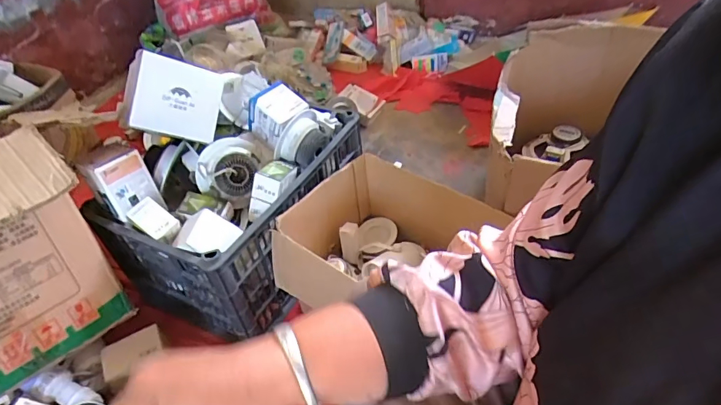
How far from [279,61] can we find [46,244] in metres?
1.042

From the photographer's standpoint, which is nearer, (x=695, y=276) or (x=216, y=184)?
(x=695, y=276)

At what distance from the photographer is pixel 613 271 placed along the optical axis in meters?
0.221

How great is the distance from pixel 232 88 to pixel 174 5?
3.741ft

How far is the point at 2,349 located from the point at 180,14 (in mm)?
1579

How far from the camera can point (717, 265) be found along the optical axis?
0.176 metres

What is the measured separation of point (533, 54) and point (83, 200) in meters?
0.989

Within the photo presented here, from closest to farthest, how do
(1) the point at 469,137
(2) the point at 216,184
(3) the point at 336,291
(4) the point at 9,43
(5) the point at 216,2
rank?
(3) the point at 336,291 → (2) the point at 216,184 → (1) the point at 469,137 → (4) the point at 9,43 → (5) the point at 216,2

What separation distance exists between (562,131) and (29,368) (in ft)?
3.847

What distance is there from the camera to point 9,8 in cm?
159.8

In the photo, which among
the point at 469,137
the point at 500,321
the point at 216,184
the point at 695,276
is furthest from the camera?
the point at 469,137

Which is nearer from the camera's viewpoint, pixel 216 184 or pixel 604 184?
pixel 604 184

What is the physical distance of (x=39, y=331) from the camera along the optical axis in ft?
2.432

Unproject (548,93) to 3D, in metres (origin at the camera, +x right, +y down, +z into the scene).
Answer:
(0.443, -0.258, 1.062)

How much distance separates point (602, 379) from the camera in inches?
8.97

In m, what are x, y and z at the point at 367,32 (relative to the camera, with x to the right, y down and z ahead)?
(0.029, -0.700, 1.869)

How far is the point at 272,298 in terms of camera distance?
0.933m

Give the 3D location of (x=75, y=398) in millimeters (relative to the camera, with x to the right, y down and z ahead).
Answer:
(-479, 329, 768)

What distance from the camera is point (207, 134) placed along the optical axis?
34.94 inches

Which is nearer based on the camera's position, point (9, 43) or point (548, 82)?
point (548, 82)

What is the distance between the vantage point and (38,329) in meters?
0.739

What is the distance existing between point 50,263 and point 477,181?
3.151 ft

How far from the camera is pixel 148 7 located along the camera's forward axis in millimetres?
2024
